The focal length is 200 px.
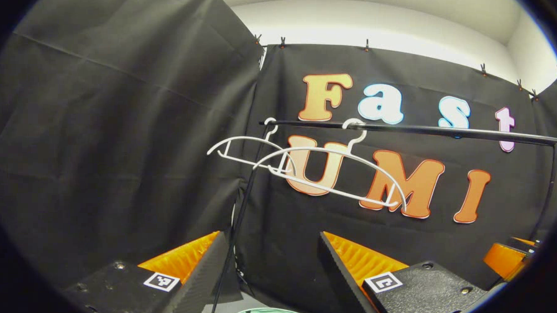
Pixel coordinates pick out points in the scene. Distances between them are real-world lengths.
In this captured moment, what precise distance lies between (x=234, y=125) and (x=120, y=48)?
760 mm

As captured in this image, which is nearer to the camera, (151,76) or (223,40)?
(151,76)

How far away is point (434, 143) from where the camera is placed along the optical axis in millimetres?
751

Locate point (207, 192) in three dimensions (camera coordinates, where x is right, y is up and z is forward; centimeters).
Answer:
(-36.5, -22.0, 97.4)

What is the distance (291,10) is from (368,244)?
243.9cm

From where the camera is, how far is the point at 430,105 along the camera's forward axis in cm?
77.3

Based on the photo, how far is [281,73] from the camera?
1109 millimetres

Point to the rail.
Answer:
(413, 130)

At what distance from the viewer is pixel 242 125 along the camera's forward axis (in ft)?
3.759

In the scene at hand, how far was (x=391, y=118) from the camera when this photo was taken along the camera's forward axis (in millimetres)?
831

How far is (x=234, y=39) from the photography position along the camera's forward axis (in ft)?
2.913

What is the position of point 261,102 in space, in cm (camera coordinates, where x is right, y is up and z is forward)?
(-10.2, 36.3, 114.1)

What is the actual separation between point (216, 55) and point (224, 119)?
37.8cm

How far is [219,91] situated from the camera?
908 millimetres

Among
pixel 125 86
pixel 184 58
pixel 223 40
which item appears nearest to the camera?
pixel 125 86

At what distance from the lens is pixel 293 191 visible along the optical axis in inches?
41.56

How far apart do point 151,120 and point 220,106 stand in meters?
0.402

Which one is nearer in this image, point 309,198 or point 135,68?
point 135,68
